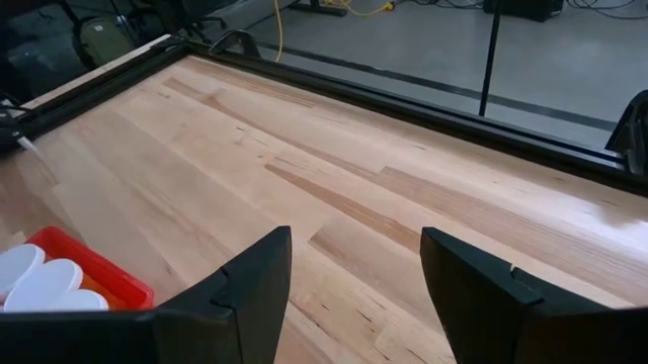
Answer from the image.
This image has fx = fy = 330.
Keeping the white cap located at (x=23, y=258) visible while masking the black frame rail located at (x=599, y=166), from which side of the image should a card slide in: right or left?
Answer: right
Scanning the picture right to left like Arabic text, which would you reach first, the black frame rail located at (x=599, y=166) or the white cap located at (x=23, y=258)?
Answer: the black frame rail
